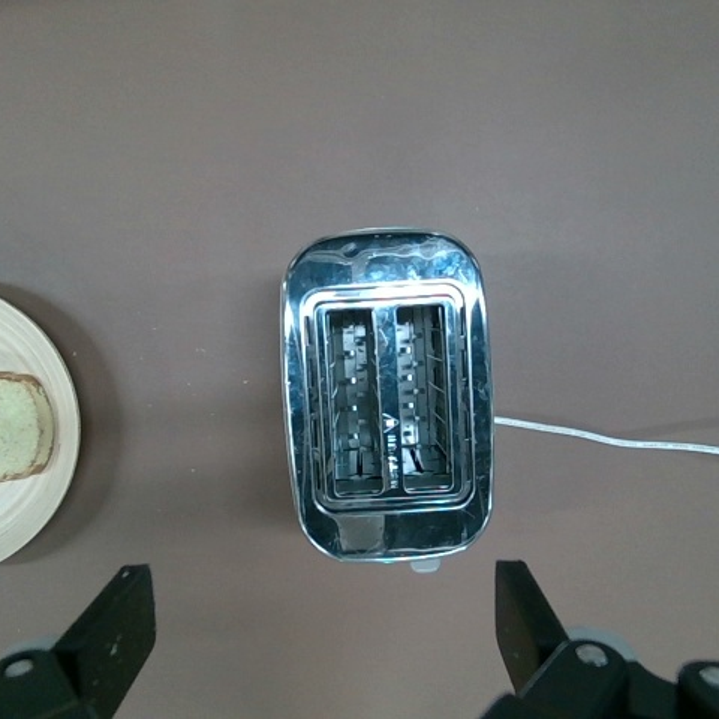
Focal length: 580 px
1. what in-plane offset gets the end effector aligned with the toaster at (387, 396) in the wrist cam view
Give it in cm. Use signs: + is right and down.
(3.1, -0.3)
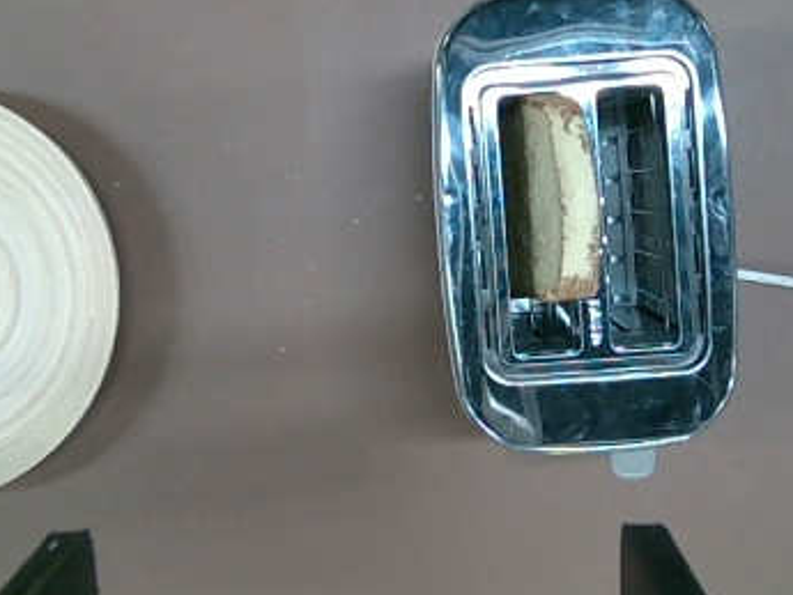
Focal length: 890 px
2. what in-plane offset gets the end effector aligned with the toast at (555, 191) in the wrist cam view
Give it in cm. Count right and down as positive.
(8.0, -4.1)
